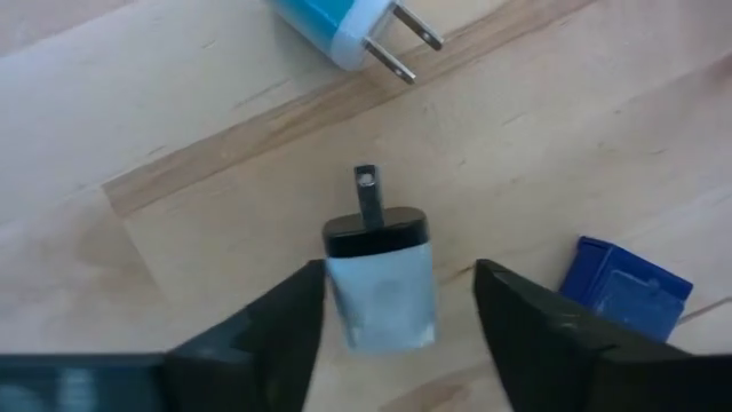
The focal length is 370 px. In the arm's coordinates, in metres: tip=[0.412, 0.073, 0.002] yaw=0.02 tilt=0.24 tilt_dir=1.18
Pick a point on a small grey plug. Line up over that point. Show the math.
Small grey plug: at (381, 285)
Where the gripper would land: (403, 274)
Error right in the picture ≈ -0.008 m
Error up in the picture ≈ 0.001 m
Picture right, in the arm's axes = (cos(yaw), sin(yaw)) = (cos(0.02), sin(0.02)) = (1.000, 0.020)
Picture up, in the arm's axes = (-sin(yaw), cos(yaw)) = (-0.020, 1.000)
Move = error right × picture right + error up × picture up = -0.008 × (1.000, 0.020) + 0.001 × (-0.020, 1.000) = (-0.008, 0.001) m
Goal = tip + move = (0.412, 0.073) + (-0.008, 0.001) = (0.404, 0.074) m
Distance to move = √((-0.008)² + 0.001²) = 0.008 m
Lined up before moving (within 0.02 m)? 0.008 < 0.02, so yes
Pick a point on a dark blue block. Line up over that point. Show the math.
Dark blue block: at (623, 285)
Where the gripper would land: (403, 274)
Error right in the picture ≈ 0.071 m
Error up in the picture ≈ -0.006 m
Picture right, in the arm's axes = (cos(yaw), sin(yaw)) = (cos(0.02), sin(0.02)) = (1.000, 0.020)
Picture up, in the arm's axes = (-sin(yaw), cos(yaw)) = (-0.020, 1.000)
Move = error right × picture right + error up × picture up = 0.071 × (1.000, 0.020) + (-0.006) × (-0.020, 1.000) = (0.071, -0.005) m
Goal = tip + move = (0.412, 0.073) + (0.071, -0.005) = (0.483, 0.068) m
Distance to move = √(0.071² + (-0.005)²) = 0.071 m
Lined up before moving (within 0.02 m)? 0.071 ≥ 0.02, so no
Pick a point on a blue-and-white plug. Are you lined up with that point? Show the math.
Blue-and-white plug: at (342, 23)
Where the gripper would land: (403, 274)
Error right in the picture ≈ -0.018 m
Error up in the picture ≈ 0.065 m
Picture right, in the arm's axes = (cos(yaw), sin(yaw)) = (cos(0.02), sin(0.02)) = (1.000, 0.020)
Picture up, in the arm's axes = (-sin(yaw), cos(yaw)) = (-0.020, 1.000)
Move = error right × picture right + error up × picture up = -0.018 × (1.000, 0.020) + 0.065 × (-0.020, 1.000) = (-0.019, 0.065) m
Goal = tip + move = (0.412, 0.073) + (-0.019, 0.065) = (0.393, 0.138) m
Distance to move = √((-0.019)² + 0.065²) = 0.068 m
Lined up (within 0.02 m)? 0.068 ≥ 0.02, so no
